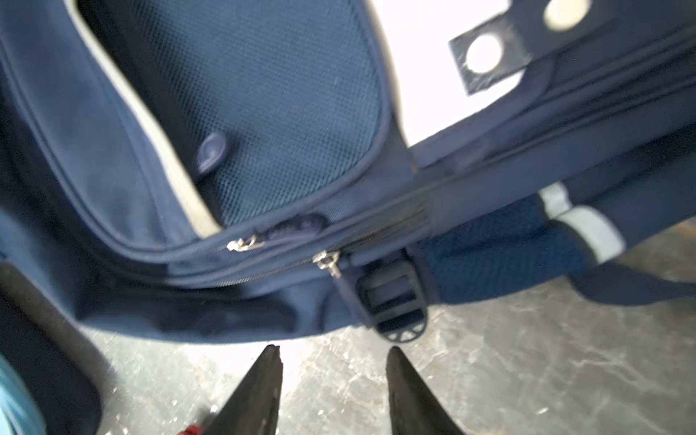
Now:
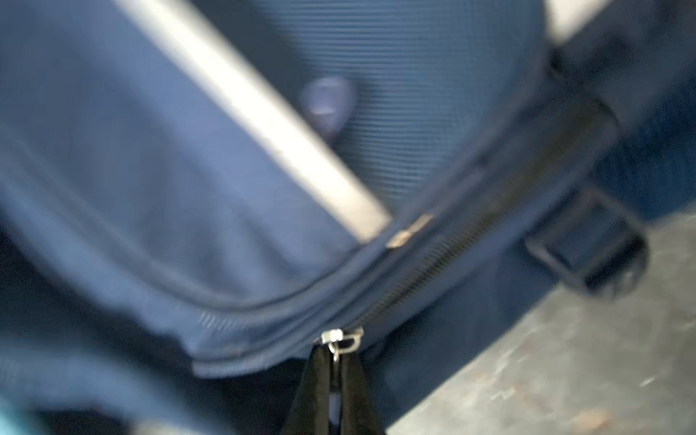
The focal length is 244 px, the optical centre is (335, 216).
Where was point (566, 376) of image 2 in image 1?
[465, 398]
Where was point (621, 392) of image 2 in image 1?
[515, 418]
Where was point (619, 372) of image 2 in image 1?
[513, 399]
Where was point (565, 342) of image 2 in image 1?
[465, 366]
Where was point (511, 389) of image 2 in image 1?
hidden
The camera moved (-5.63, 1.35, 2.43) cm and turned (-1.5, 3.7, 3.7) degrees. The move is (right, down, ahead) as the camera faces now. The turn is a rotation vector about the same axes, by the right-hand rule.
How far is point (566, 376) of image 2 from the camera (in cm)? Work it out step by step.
In image 1: (465, 398)
Lens distortion: small, but non-square pixels can throw off triangulation
Depth by eye ≈ 14.7 cm
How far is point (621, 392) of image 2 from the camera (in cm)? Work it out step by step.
In image 1: (515, 418)
Lens distortion: small, but non-square pixels can throw off triangulation
Depth by eye ≈ 14.5 cm
